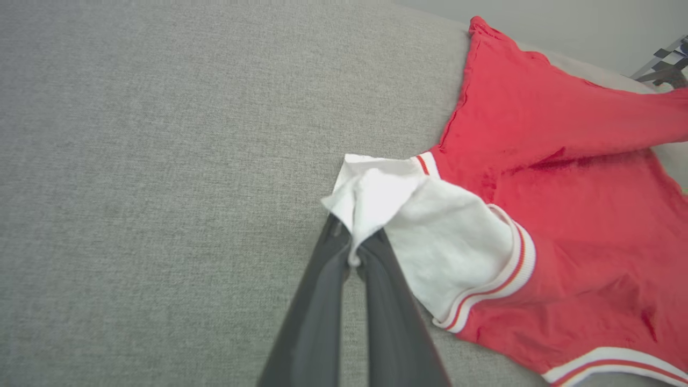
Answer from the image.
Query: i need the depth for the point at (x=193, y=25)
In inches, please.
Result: The point at (x=193, y=25) sits about 8.1 in away.
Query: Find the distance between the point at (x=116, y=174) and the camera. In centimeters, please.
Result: I'd estimate 13.7 cm.
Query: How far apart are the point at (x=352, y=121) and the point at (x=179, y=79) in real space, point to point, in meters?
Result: The distance is about 0.123 m.
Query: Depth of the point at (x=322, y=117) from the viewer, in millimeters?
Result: Maybe 187 mm.
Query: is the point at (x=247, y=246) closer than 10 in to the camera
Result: yes
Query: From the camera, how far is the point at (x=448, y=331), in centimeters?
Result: It's 14.5 cm away.
